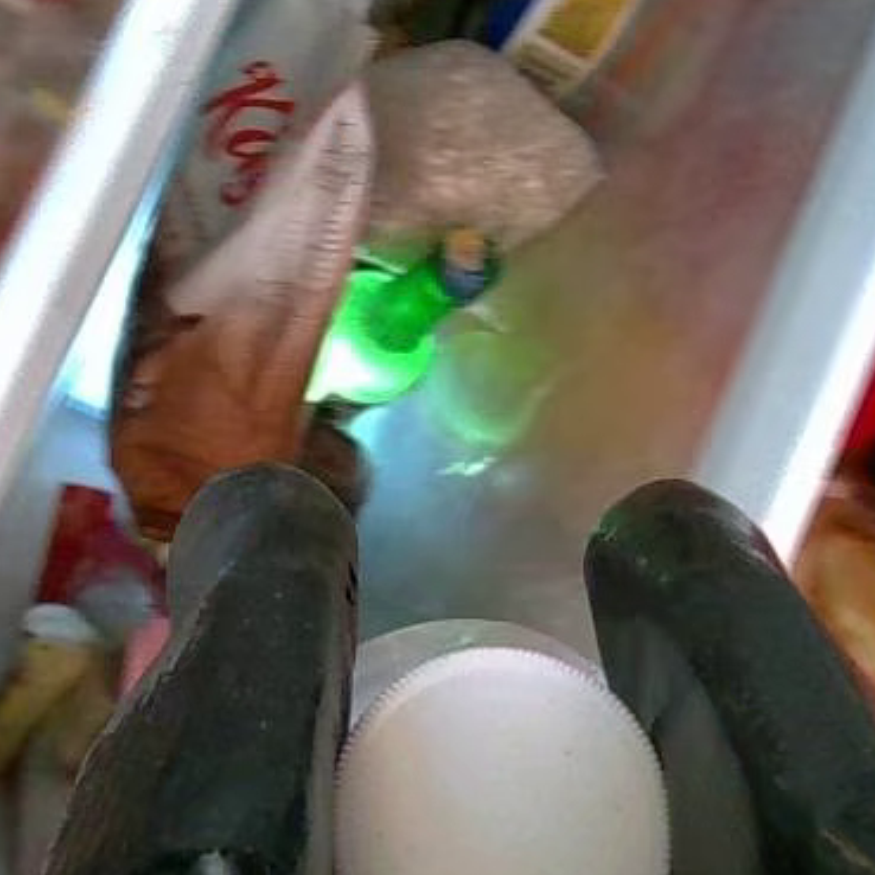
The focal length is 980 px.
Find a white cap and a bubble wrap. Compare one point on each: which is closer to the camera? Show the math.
White cap: pixel (499, 805), depth ≈ 7.2 cm
Bubble wrap: pixel (480, 152), depth ≈ 37.8 cm
Comparison: 7.2 < 37.8
Closer: white cap
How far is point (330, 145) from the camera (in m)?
0.355
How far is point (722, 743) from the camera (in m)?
0.066
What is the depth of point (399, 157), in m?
0.376
